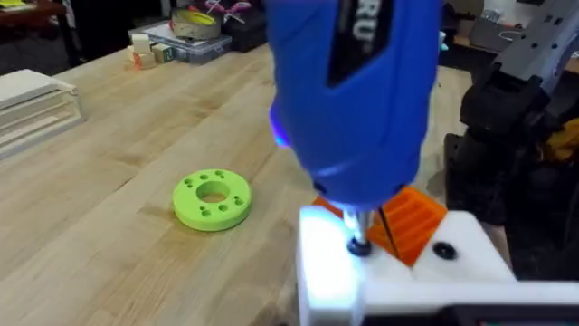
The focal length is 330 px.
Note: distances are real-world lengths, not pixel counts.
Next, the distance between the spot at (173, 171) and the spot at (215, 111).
0.169 m
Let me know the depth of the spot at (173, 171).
0.424 m
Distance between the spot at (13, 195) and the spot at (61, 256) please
0.119 m
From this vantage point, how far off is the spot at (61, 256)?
0.311 m
